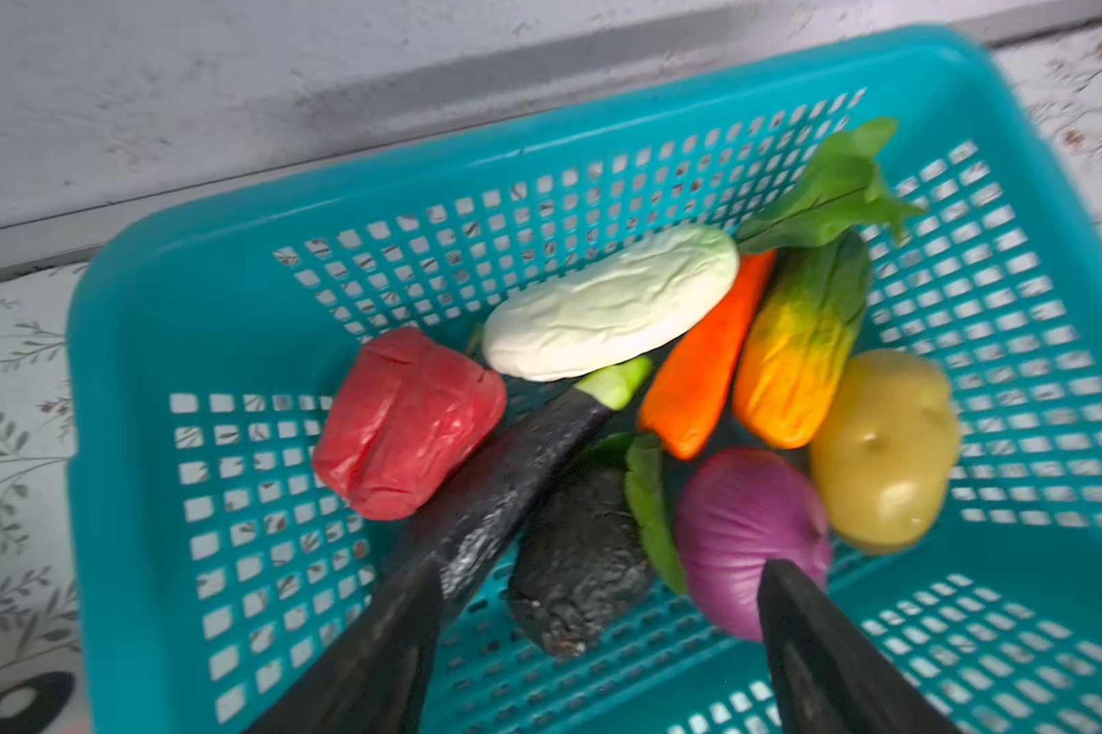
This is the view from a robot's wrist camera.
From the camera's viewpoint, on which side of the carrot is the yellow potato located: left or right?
right

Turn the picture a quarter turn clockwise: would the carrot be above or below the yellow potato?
above

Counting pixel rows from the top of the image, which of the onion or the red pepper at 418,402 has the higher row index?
the onion

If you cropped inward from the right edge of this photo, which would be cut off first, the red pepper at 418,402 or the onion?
the onion

